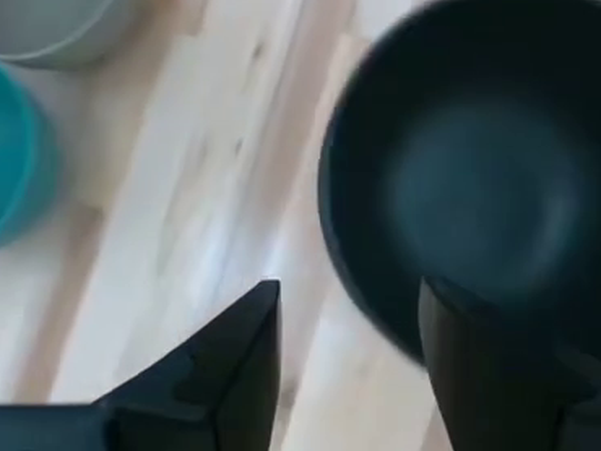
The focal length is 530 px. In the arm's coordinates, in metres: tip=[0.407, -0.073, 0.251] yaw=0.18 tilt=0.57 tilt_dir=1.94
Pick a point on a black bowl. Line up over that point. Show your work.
Black bowl: at (530, 179)
Spot straight below the gripper: (361, 316)
Offset right in the picture ≈ 0.088 m
Offset up in the picture ≈ 0.067 m
Picture right, in the arm's axes = (cos(yaw), sin(yaw)) = (cos(0.18), sin(0.18)) = (0.984, 0.179)
Picture up, in the arm's axes = (-sin(yaw), cos(yaw)) = (-0.179, 0.984)
Move = offset right × picture right + offset up × picture up = 0.088 × (0.984, 0.179) + 0.067 × (-0.179, 0.984) = (0.075, 0.082) m
Target = tip + move = (0.407, -0.073) + (0.075, 0.082) = (0.482, 0.009) m
Length of the move = √(0.075² + 0.082²) = 0.111 m
Lined up already (within 0.02 m)? 0.111 ≥ 0.02, so no
